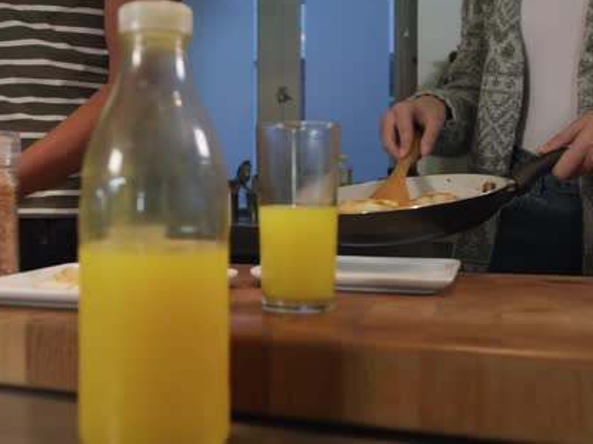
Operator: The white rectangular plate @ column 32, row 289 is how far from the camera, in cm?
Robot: ~85.9 cm
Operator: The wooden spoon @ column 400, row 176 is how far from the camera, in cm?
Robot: ~133.7 cm
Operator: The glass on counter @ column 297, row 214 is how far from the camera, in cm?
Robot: ~88.4 cm
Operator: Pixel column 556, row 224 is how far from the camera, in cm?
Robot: ~144.5 cm
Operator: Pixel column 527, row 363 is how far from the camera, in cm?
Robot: ~70.0 cm
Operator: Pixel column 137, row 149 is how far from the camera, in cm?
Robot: ~65.9 cm
